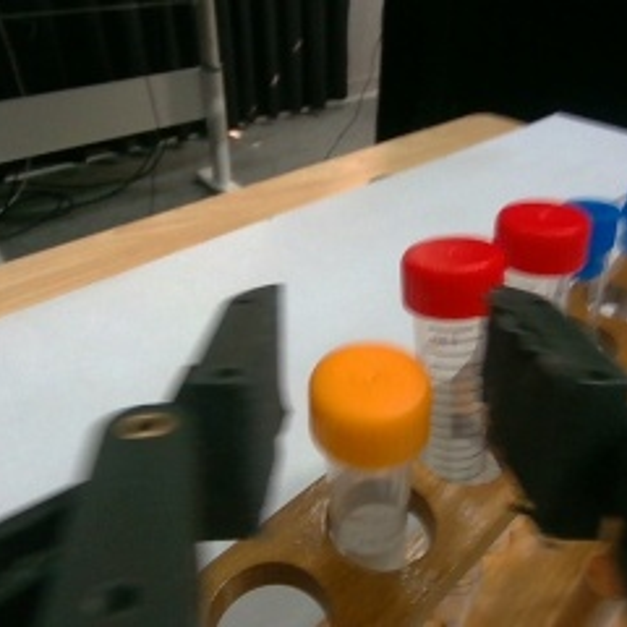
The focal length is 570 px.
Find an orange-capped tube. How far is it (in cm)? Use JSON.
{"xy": [369, 453], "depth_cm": 10.0}
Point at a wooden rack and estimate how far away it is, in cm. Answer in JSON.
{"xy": [508, 521], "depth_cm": 12.8}
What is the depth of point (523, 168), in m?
0.505
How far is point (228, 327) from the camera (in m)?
0.091
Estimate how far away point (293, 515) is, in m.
0.120
